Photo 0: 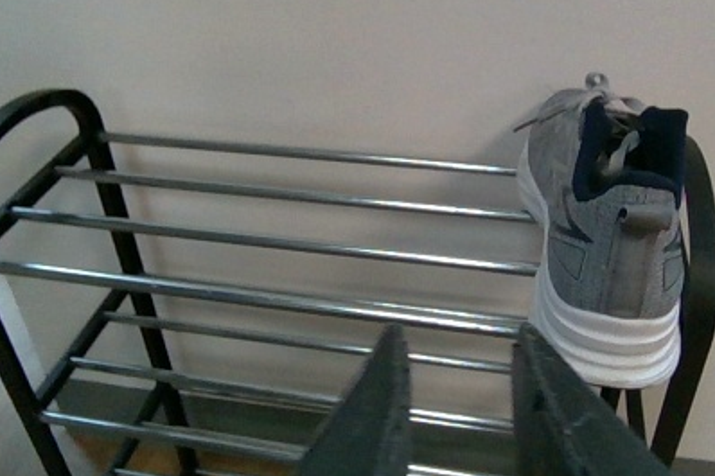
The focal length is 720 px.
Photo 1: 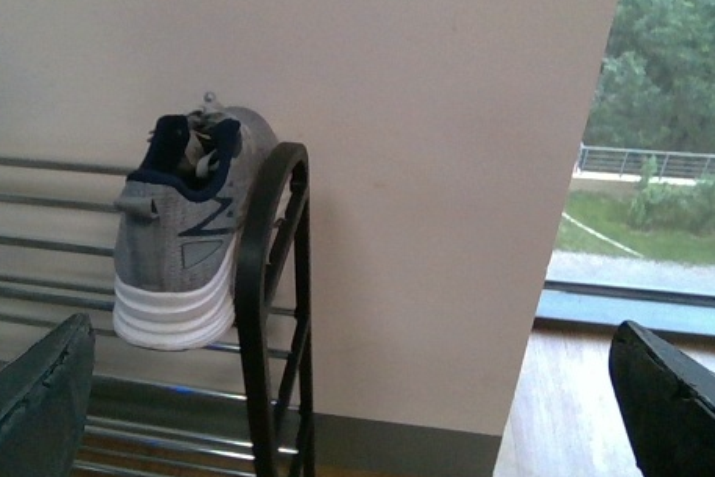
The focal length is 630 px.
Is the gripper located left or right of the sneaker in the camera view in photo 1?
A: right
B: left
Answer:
A: right
